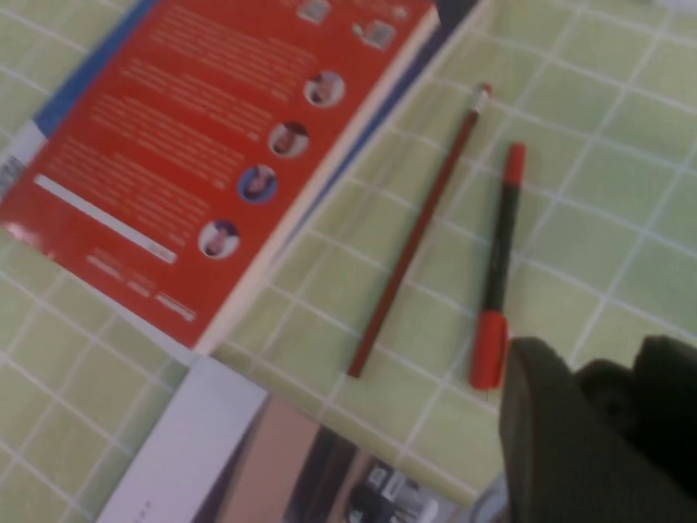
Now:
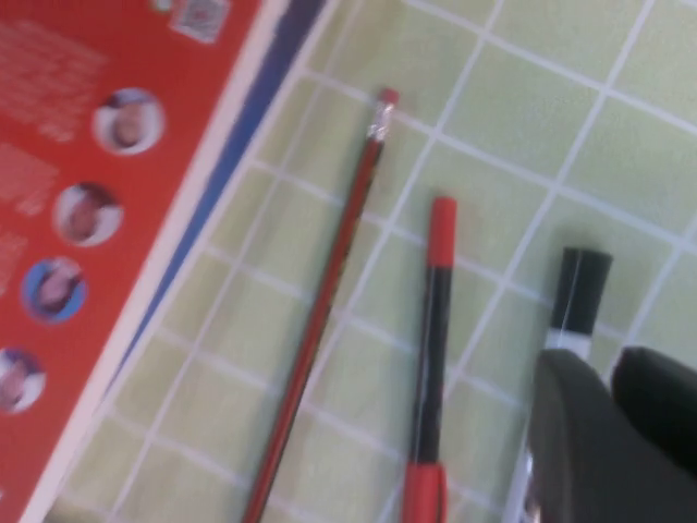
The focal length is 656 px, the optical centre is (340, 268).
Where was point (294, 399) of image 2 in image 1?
[401, 270]
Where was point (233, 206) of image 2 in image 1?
[374, 154]
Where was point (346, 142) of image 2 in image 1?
[453, 116]
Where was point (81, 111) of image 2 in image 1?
[295, 84]
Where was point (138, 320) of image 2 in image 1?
[305, 209]
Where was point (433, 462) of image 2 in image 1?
[498, 312]
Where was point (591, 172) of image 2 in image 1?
[619, 131]
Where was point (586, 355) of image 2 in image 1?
[613, 240]
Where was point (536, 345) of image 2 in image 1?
[580, 238]
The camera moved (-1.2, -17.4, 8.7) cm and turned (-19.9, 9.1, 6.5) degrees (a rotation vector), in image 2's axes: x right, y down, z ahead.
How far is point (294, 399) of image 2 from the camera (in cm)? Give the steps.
Match in image 1: (401, 270)
Lens distortion: small
Corrected for the turn = (401, 270) rotated by (19.9, -9.1, -6.5) degrees = (282, 32)
Shift in y = 32 − 399 = -367 px
Pixels from centre = 32 − 268 = -236 px
Depth = (focal length × move down − pixels from centre × move ahead) ÷ shift = (656 × (-17.4) − (-236) × 8.7) ÷ (-367) = (-11414.4 − (-2053.2)) ÷ (-367) = -9361.2 ÷ (-367) = 25.5 cm
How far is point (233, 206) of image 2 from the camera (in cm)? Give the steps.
Match in image 1: (374, 154)
Lens distortion: small
Corrected for the turn = (374, 154) rotated by (19.9, -9.1, -6.5) degrees = (237, -106)
Shift in y = -106 − 206 = -312 px
Pixels from centre = -106 − 268 = -374 px
Depth = (focal length × move down − pixels from centre × move ahead) ÷ shift = (656 × (-17.4) − (-374) × 8.7) ÷ (-312) = (-11414.4 − (-3253.8)) ÷ (-312) = -8160.6 ÷ (-312) = 26.2 cm
